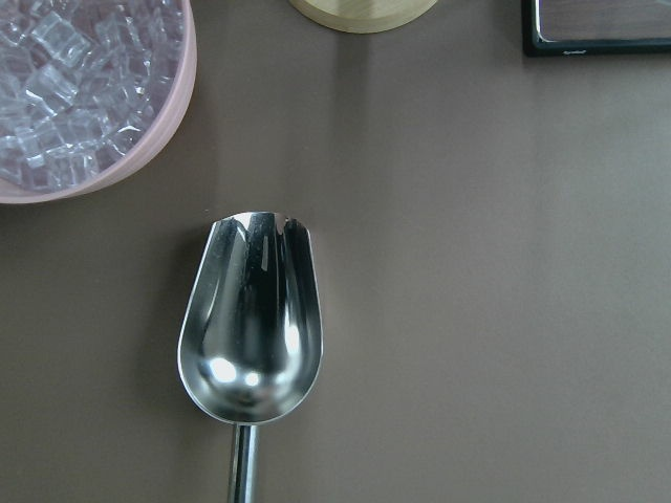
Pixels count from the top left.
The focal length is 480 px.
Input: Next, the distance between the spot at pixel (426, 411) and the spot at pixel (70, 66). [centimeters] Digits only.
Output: 36.0
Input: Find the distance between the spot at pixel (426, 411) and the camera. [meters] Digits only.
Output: 0.367
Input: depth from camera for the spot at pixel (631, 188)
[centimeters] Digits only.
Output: 36.7
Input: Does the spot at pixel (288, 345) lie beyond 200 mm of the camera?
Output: yes
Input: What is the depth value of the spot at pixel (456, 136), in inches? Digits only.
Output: 14.5
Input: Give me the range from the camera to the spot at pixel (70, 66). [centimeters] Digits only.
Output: 34.2
